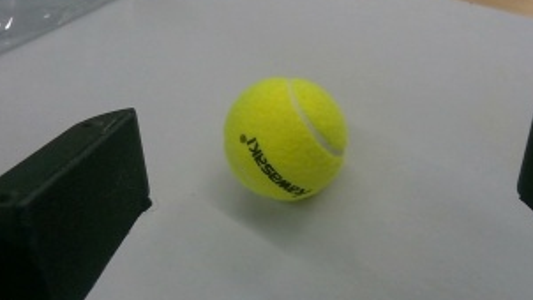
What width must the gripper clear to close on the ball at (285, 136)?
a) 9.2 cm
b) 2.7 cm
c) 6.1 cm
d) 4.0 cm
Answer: c) 6.1 cm
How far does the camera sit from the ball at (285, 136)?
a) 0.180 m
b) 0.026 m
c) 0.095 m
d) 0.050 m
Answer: a) 0.180 m
